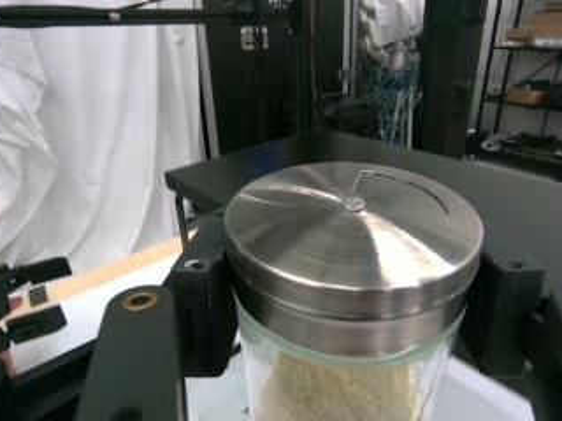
Checking the point at (338, 123) against the point at (422, 365), the farther from the camera turns out to be the point at (338, 123).
From the lens, the point at (253, 69) is about 2.02 m away.
Between the point at (253, 276) and the point at (72, 262), the more distant from the lens is the point at (72, 262).
